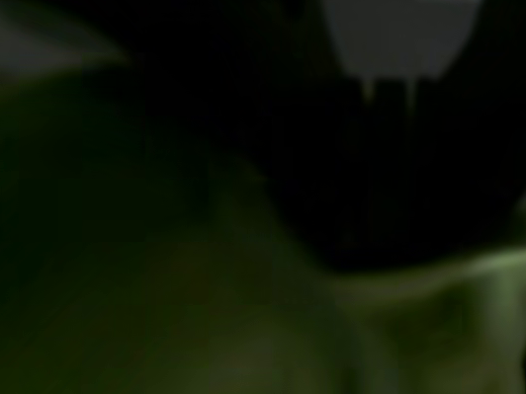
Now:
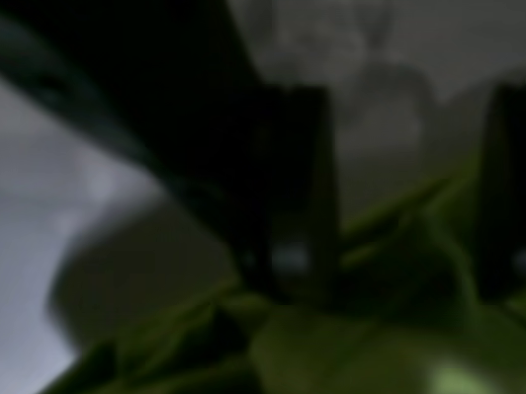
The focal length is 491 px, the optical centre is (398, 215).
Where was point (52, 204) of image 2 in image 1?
out of view
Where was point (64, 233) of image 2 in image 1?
out of view
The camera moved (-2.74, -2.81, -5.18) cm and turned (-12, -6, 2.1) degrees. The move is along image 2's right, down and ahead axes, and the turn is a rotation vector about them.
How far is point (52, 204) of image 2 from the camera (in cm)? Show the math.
Same point in image 1: out of view, so can't triangulate
Depth ≈ 14.5 cm
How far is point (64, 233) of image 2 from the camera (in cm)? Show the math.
Same point in image 1: out of view, so can't triangulate
Depth ≈ 14.7 cm
